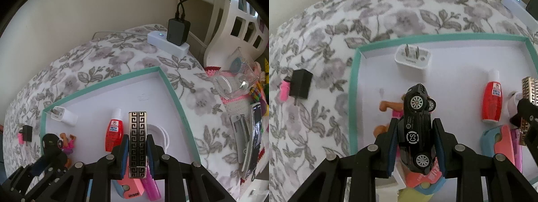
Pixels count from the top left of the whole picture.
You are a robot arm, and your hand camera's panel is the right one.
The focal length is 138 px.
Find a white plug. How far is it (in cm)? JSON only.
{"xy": [413, 60], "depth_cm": 15.3}
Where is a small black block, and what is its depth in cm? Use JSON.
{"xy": [301, 83], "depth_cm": 18.1}
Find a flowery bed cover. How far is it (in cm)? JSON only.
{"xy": [303, 112], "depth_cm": 18.9}
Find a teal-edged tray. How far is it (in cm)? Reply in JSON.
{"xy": [353, 94], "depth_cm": 16.7}
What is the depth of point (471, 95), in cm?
17.6
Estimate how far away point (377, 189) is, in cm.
12.3
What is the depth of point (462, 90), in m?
0.18
